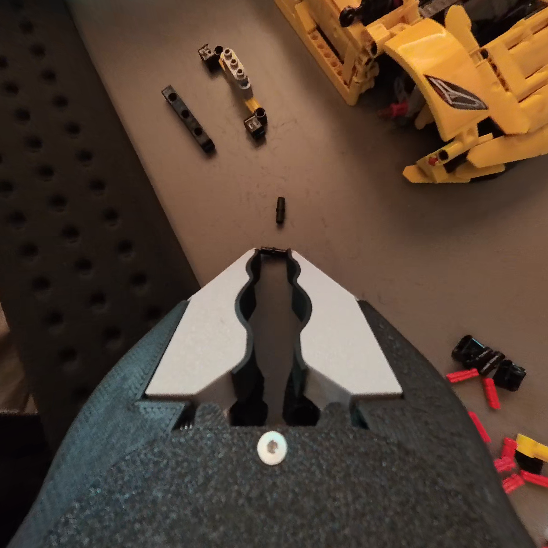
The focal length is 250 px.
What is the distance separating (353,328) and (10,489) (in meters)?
0.19

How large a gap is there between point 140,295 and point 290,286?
3.39 inches

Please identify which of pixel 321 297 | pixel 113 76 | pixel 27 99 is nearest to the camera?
pixel 321 297

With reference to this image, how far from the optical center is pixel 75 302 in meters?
0.14

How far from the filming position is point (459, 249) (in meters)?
0.15

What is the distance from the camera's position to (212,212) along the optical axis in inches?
6.45

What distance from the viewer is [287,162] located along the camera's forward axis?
16.4 centimetres

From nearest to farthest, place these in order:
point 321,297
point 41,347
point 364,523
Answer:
point 364,523
point 321,297
point 41,347

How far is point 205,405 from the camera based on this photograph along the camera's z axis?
0.06m

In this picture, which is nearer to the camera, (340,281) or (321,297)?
(321,297)

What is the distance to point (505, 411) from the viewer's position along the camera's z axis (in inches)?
5.17

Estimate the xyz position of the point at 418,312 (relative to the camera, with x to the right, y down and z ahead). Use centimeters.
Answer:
(8.5, 2.3, 14.3)

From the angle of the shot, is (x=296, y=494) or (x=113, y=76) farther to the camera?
(x=113, y=76)

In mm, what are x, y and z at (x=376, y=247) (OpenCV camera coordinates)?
(64, -16, 151)

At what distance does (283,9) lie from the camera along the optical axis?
175 mm

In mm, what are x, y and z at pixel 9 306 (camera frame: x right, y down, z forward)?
(-145, 18, 137)

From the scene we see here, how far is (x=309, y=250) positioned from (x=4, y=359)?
0.20m

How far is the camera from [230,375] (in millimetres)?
68

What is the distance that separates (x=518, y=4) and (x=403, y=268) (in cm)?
13.8

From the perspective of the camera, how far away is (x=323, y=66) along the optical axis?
167 millimetres

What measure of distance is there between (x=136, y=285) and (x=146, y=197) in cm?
5.8

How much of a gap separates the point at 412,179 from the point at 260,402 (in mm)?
159
